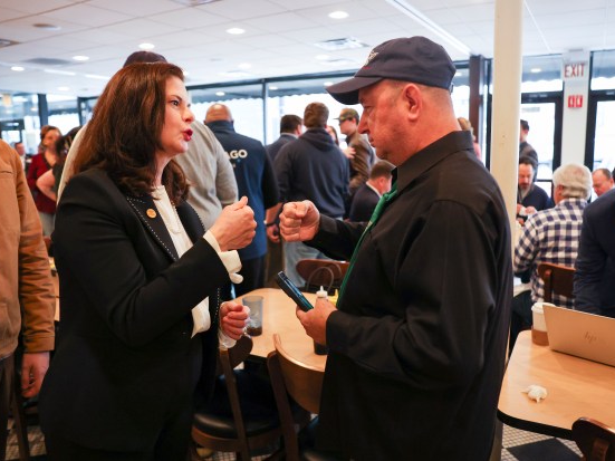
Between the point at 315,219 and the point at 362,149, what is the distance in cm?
349

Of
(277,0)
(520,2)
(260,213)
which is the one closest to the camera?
(520,2)

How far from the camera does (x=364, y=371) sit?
1.18 metres

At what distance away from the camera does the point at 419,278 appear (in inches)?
40.7

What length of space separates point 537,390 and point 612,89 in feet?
24.8

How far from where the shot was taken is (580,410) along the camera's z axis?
1550 millimetres

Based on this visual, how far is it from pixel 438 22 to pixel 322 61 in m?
2.77

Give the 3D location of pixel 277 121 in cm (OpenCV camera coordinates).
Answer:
(-63, -230, 1087)

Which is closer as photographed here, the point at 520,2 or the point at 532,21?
the point at 520,2

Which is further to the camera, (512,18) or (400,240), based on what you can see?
(512,18)

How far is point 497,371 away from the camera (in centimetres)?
120

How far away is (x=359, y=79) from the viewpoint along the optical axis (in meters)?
1.22

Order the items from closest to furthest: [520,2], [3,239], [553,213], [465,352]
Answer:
1. [465,352]
2. [3,239]
3. [520,2]
4. [553,213]

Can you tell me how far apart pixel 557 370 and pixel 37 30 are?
6.73 meters

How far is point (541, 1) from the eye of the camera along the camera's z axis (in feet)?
16.9

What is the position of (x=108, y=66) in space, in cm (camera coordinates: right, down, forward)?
(-337, -279, 882)

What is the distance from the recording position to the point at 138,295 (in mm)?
1142

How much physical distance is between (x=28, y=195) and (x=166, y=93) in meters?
0.66

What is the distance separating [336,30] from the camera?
6.52 metres

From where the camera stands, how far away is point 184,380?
133cm

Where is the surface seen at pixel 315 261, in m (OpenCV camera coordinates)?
(0.05, 0.18, 3.05)

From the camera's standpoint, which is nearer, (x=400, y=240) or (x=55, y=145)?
(x=400, y=240)

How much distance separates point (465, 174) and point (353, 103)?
0.39 m
